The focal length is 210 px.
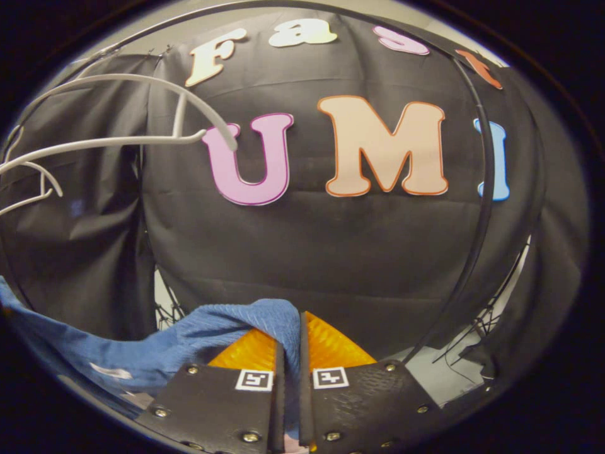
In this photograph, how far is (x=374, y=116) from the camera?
0.442 m

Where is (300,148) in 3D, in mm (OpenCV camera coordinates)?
(-2, -246, 517)

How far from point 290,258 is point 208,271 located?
32.9cm

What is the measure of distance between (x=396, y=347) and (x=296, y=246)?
0.768m

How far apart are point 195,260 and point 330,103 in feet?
2.491

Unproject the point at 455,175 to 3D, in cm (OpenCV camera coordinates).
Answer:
(46.6, -17.9, 45.9)

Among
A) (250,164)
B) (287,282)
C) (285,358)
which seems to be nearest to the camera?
(285,358)

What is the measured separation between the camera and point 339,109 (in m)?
0.451

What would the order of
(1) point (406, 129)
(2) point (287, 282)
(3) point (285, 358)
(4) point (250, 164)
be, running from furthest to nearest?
(2) point (287, 282) > (4) point (250, 164) > (1) point (406, 129) > (3) point (285, 358)

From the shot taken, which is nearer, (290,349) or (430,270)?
(290,349)

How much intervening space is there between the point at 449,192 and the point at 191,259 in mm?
933

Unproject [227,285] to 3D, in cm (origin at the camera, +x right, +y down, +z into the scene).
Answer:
(-28.3, 25.0, 69.3)

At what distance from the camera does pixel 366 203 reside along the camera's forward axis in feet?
1.776

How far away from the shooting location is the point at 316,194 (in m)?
0.556

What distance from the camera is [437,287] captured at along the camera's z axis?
1.932 ft

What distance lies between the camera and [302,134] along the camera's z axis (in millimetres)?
502

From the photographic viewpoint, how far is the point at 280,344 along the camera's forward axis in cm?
9.1

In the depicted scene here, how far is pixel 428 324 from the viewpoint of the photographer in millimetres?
654

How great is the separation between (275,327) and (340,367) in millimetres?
52

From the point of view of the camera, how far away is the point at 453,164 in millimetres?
449

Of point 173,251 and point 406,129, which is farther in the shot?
point 173,251

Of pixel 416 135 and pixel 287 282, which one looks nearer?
pixel 416 135

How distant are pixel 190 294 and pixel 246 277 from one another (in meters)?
0.338
